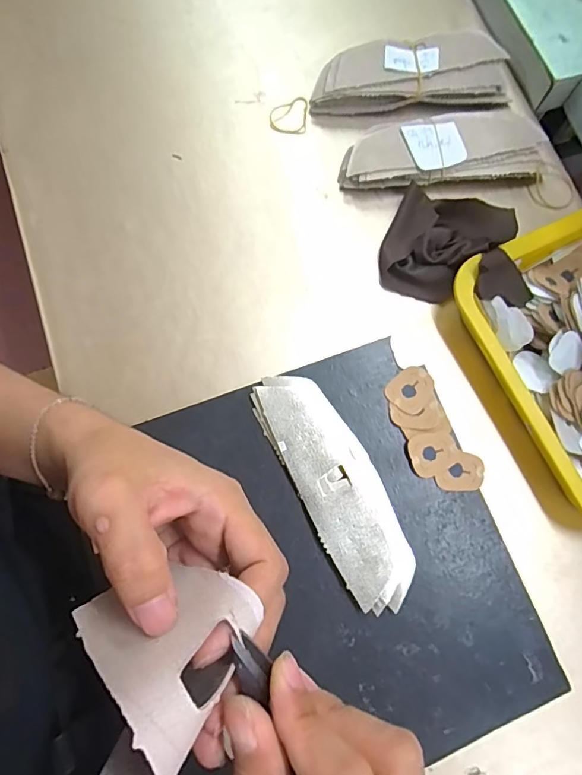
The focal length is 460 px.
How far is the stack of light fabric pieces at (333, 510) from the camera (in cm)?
36.1
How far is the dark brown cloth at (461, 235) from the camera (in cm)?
42.1
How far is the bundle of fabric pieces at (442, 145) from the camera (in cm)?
44.6
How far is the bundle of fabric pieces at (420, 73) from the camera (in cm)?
46.4
